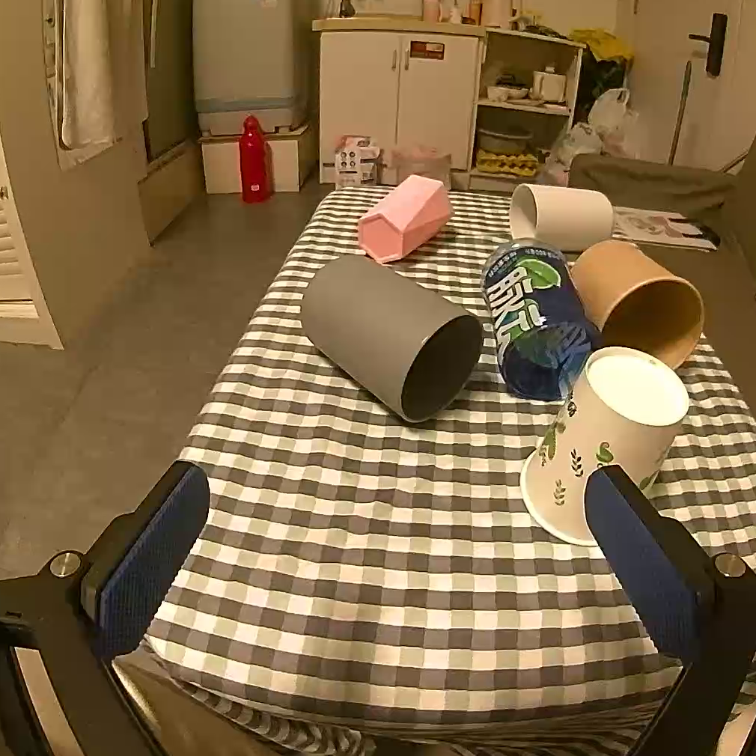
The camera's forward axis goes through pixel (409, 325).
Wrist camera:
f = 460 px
Q: xyz of the blue bottle relative to the camera, in centimetres, axes x right, y up, z backward.
A: (8.7, 0.0, -25.6)
